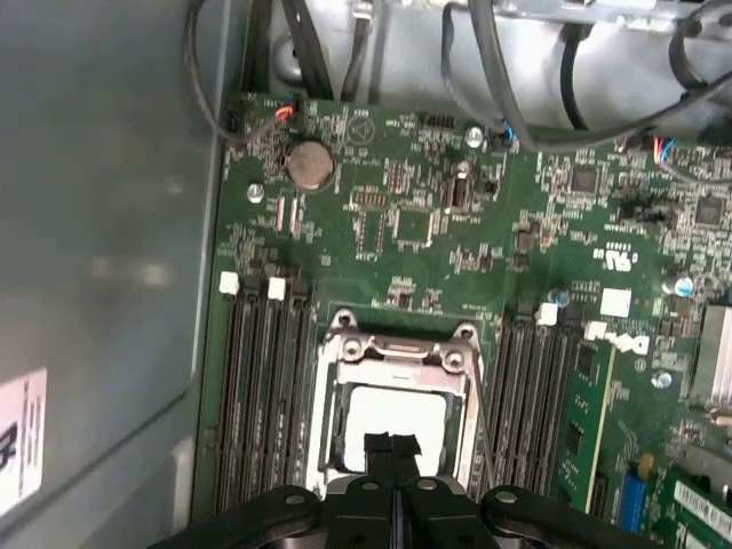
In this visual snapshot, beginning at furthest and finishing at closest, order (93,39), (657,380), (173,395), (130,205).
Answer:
1. (657,380)
2. (173,395)
3. (130,205)
4. (93,39)

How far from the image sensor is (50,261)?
4.15 inches

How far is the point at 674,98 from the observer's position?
0.215m

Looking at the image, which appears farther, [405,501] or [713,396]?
[713,396]

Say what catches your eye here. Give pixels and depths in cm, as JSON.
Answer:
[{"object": "cpu", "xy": [378, 410], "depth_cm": 20.5}, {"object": "motherboard", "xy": [435, 206], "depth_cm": 20.6}]

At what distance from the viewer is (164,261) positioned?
166mm

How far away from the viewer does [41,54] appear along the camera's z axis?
94mm

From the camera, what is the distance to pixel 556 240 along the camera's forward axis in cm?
20.7

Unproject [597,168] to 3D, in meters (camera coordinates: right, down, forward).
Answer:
(0.105, -0.051, 0.204)

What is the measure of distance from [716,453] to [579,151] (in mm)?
136

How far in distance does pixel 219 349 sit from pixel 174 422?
3.7 centimetres

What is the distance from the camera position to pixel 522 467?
211 mm

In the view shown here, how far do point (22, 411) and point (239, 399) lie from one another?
114mm

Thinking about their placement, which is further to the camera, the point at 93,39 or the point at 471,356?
the point at 471,356

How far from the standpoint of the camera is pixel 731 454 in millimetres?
211

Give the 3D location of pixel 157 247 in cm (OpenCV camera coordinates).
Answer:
(-7.4, -1.1, 15.9)

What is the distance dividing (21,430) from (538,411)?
19.2 cm

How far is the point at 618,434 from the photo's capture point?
0.213 m
